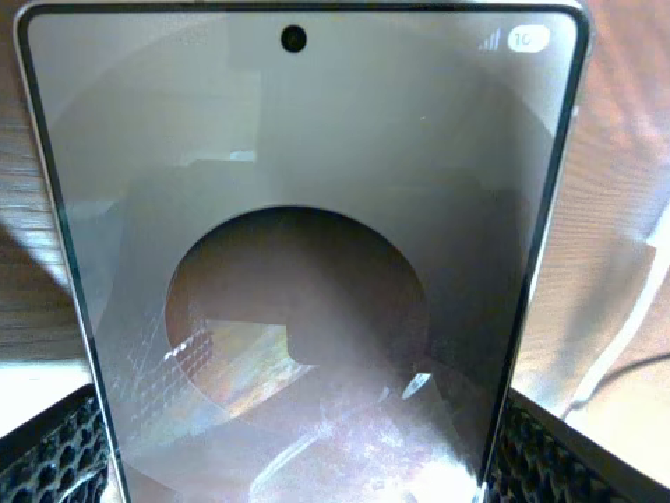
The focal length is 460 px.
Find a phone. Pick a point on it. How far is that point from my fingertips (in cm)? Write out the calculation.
Where the fingertips would meet: pixel (295, 413), depth ≈ 9.5 cm
Phone: pixel (302, 151), depth ≈ 6.6 cm
Ahead = object depth − fingertip depth = 6.6 − 9.5 = -2.9 cm
Right of the fingertips ≈ 0.1 cm
Down from the fingertips ≈ -4.8 cm
Total distance = √(ahead² + right² + down²) = √((-2.9)² + 0.1² + (-4.8)²) = 5.6 cm
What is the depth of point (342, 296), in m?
0.076
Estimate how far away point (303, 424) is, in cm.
8.6
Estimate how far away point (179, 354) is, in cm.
8.1
